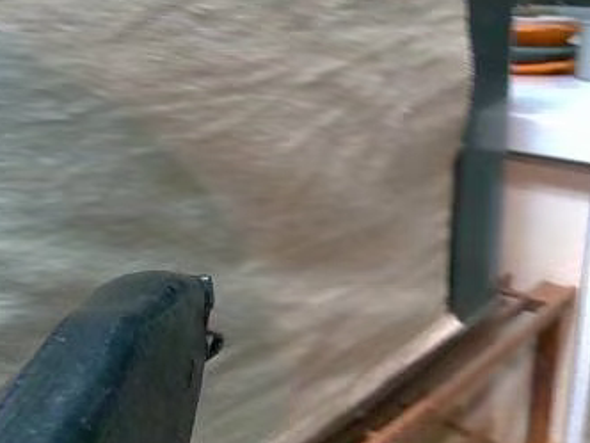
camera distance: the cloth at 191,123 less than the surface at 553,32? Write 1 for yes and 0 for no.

1

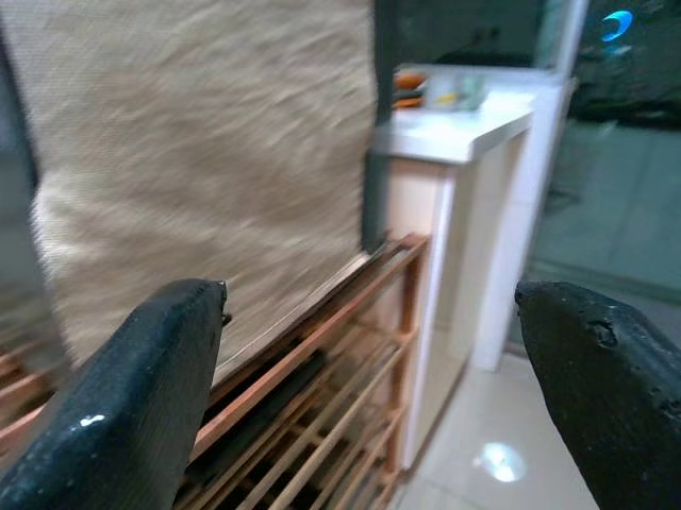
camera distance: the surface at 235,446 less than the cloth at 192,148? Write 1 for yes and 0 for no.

0

